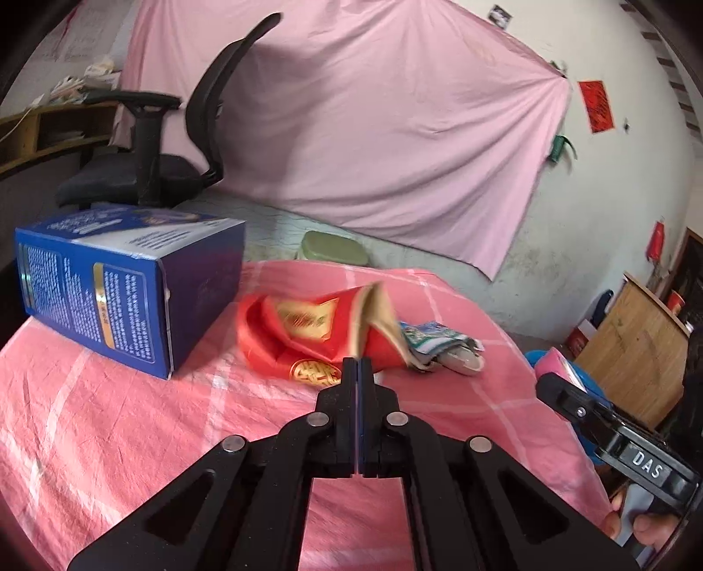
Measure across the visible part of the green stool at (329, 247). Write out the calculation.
Actual span ≈ 24.7 cm
Edge pixels: (300, 244), (368, 252)
Apparent span = √((368 − 300)² + (252 − 244)²) = 68 px
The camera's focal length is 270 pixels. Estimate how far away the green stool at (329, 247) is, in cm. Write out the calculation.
Distance from the camera = focal length × actual span ÷ apparent span = 270 × 24.7 ÷ 68 = 98.1 cm
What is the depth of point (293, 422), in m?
0.075
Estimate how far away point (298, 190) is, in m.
0.915
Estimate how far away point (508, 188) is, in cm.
96.1
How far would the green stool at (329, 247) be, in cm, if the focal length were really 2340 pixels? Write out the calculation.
Distance from the camera = focal length × actual span ÷ apparent span = 2340 × 24.7 ÷ 68 = 850.0 cm
